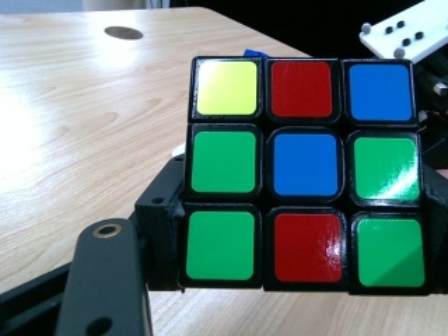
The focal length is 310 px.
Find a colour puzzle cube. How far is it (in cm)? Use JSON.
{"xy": [304, 221], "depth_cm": 7.7}
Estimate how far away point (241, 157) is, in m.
0.082
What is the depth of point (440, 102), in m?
0.178
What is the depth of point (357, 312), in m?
0.179
